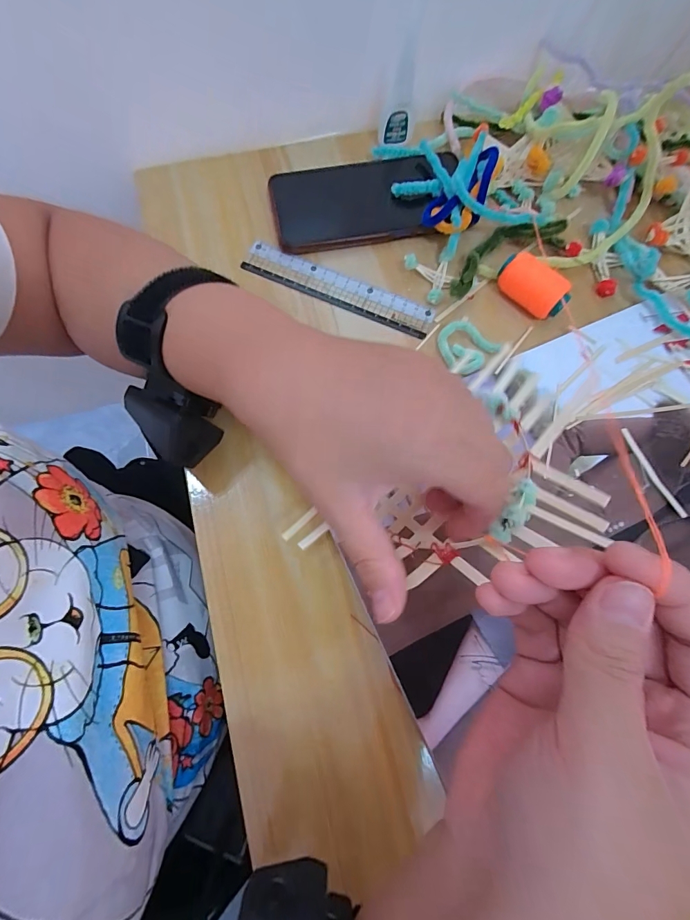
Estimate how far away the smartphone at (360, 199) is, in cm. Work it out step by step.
Edge pixels: (269, 201), (433, 177)
Real span parallel to the image plane ≈ 13.8 cm
Span in pixels = √((433 − 269)² + (201 − 177)²) = 166 px
Focal length ≈ 400 px
Distance = focal length × real span / span in pixels = 400 × 13.8 / 166 = 33.3 cm
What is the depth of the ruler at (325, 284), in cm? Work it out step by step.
Edge pixels: (248, 254), (431, 326)
Real span parallel to the image plane ≈ 15.7 cm
Span in pixels = √((431 − 248)² + (326 − 254)²) = 197 px
Distance = focal length × real span / span in pixels = 400 × 15.7 / 197 = 31.9 cm
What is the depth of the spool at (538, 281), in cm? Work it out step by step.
Edge pixels: (504, 263), (562, 308)
Real span parallel to the image plane ≈ 5.5 cm
Span in pixels = √((562 − 504)² + (308 − 263)²) = 73 px
Distance = focal length × real span / span in pixels = 400 × 5.5 / 73 = 30.1 cm
